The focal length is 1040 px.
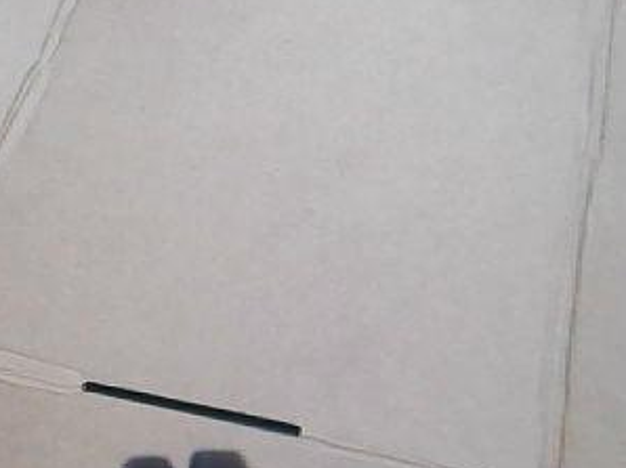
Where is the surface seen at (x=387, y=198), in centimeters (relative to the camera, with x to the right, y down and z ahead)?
(2.3, -1.1, 33.4)

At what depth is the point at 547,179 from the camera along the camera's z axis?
0.340 m

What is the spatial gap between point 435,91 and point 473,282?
0.077 m

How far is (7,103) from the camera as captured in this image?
1.136ft

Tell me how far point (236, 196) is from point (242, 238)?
17 millimetres

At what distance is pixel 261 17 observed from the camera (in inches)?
15.00

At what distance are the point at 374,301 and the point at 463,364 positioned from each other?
0.031 m

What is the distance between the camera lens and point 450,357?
30.1cm

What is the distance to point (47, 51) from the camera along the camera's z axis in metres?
0.361

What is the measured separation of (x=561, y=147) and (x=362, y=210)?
68 millimetres

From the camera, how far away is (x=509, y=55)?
1.212ft

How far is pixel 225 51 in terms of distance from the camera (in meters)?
0.370

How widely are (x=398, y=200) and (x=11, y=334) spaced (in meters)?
0.127

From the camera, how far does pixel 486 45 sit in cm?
37.3

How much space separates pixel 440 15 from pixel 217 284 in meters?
0.137

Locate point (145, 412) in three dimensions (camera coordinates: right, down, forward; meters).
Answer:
(-0.047, 0.051, 0.293)

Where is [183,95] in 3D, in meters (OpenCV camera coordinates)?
(-0.045, -0.048, 0.358)

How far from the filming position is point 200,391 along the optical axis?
0.296 metres
